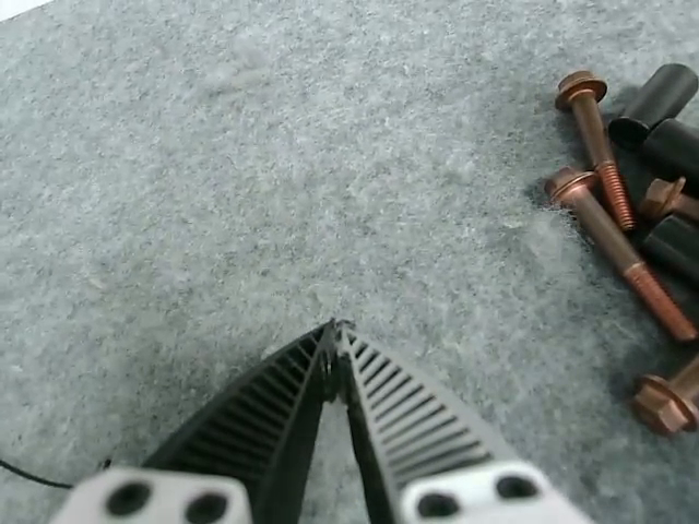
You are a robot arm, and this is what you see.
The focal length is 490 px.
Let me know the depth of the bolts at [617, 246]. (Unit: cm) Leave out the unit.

18

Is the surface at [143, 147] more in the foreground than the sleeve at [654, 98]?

No

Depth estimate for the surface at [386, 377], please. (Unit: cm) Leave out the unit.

11

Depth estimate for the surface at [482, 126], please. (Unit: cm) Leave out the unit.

23

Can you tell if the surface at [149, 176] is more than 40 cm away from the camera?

No

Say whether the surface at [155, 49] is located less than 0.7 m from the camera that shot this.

Yes

